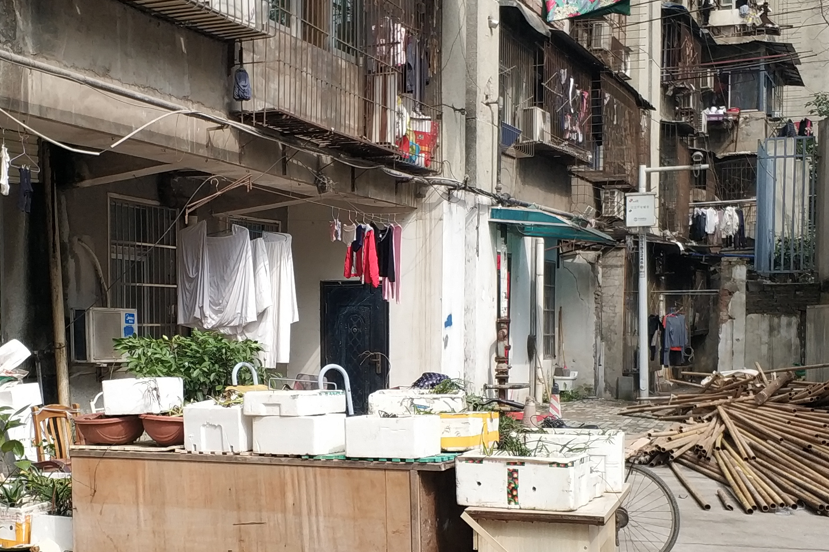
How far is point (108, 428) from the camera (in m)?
6.775
